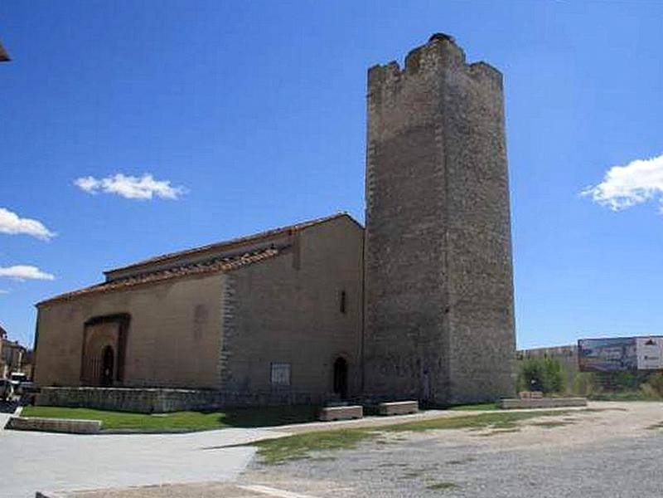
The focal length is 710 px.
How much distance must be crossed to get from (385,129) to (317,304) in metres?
9.25

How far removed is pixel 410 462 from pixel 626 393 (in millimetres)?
34620

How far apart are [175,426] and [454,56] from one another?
21.2 meters

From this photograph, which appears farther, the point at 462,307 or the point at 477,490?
the point at 462,307

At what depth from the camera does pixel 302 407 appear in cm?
2653

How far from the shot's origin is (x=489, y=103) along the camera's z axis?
34.2 m

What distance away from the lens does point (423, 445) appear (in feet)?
51.1

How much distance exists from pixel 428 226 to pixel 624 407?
10.7 meters

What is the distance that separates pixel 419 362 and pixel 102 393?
1294 centimetres

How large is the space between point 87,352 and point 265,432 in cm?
1847

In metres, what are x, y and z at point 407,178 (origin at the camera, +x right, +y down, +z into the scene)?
(3.48, -3.25, 32.69)

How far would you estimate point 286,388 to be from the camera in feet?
96.5

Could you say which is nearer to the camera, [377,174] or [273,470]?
[273,470]

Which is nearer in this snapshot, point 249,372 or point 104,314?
point 249,372

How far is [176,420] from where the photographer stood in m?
21.4

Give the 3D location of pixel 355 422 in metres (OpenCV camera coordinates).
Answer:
(0.77, 5.46, 22.52)

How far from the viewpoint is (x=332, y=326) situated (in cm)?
3191

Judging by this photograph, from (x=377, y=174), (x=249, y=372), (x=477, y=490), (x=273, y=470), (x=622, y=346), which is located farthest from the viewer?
(x=622, y=346)

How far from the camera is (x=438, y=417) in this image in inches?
896

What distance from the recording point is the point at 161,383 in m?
30.0

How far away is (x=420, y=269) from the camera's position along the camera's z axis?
31.2 meters

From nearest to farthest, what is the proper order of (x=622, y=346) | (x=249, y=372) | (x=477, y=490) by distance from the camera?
(x=477, y=490)
(x=249, y=372)
(x=622, y=346)

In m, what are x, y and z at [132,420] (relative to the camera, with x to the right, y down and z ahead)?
(-5.85, 5.02, 20.91)
